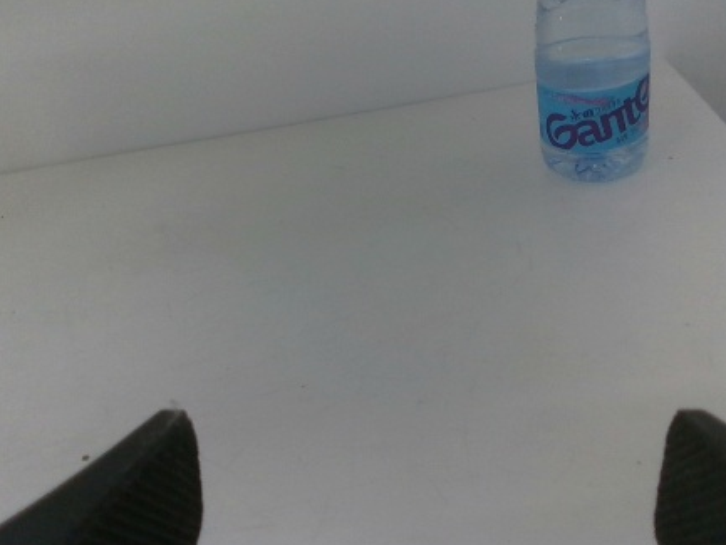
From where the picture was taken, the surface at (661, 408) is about 304 millimeters away.
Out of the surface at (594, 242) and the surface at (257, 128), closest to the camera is the surface at (594, 242).
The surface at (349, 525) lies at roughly 288 millimeters from the camera.
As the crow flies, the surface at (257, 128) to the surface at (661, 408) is 433 millimeters.
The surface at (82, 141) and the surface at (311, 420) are 417 millimeters apart.
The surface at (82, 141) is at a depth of 650 millimeters.
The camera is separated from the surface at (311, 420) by 338 millimeters.
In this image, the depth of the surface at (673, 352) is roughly 329 millimeters.
